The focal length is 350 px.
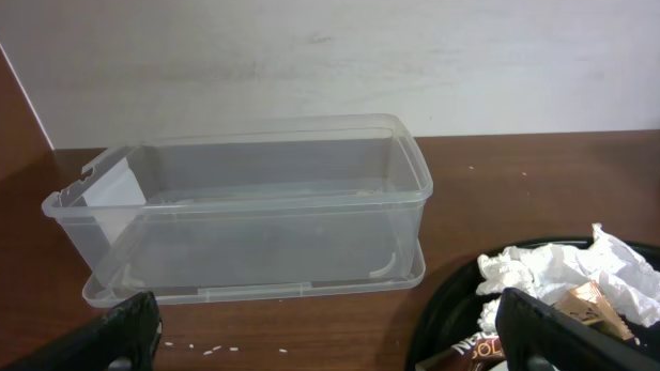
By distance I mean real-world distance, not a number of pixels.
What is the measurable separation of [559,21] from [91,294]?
697mm

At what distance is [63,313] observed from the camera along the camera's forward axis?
1.024ft

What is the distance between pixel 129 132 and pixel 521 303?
0.695 m

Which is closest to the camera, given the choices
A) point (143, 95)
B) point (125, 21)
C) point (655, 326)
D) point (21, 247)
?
point (655, 326)

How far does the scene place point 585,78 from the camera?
56.2cm

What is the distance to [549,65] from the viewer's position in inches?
21.76

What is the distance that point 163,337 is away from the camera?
286 mm

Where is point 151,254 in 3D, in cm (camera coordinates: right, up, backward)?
(-15.4, -6.0, -29.8)

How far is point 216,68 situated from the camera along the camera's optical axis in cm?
57.0

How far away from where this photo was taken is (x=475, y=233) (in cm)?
38.3

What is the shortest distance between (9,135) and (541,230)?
2.614ft

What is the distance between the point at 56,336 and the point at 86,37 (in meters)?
0.471

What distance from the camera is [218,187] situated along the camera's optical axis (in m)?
0.468

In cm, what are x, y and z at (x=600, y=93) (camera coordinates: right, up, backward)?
(45.3, 15.4, -57.3)

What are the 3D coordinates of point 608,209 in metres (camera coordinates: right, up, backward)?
(0.334, -0.028, -0.411)

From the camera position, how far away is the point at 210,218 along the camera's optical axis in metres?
0.272

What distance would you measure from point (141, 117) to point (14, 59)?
0.209m

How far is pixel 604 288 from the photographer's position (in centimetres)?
27.3

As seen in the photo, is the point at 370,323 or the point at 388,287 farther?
the point at 388,287

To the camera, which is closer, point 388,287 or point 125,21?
point 388,287

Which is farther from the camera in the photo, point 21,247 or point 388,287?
point 21,247

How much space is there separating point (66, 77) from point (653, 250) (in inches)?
32.50

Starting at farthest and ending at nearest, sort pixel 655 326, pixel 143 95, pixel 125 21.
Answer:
1. pixel 143 95
2. pixel 125 21
3. pixel 655 326
